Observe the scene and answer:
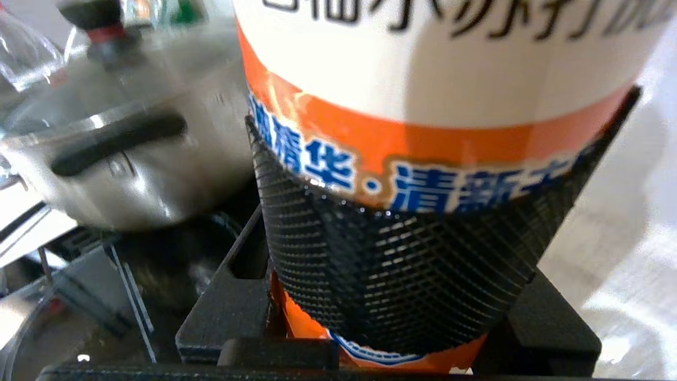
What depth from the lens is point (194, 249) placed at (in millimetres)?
324

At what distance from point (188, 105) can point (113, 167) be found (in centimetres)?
7.8

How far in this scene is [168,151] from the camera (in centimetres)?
27.7

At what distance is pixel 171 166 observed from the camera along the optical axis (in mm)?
285

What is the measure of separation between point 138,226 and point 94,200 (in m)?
0.04

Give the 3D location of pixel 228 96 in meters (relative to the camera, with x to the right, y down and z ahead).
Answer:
(-0.094, -0.084, 0.290)

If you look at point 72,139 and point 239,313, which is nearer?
point 239,313

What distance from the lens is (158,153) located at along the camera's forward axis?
0.27 meters

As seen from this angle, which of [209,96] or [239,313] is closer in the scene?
[239,313]

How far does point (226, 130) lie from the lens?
0.30 meters

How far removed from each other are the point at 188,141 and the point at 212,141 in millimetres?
21

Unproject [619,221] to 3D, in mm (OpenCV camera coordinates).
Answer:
(161, 15, 196)

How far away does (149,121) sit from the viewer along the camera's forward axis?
0.845 ft

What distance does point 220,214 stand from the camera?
0.34 metres

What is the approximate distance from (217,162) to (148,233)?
102mm

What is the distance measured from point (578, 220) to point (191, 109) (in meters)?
0.28

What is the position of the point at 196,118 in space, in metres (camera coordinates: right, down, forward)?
(-0.116, -0.062, 0.276)

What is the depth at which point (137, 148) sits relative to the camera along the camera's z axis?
0.27 metres

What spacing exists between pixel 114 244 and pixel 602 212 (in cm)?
40.1

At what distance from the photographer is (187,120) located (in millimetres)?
272

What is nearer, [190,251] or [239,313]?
[239,313]
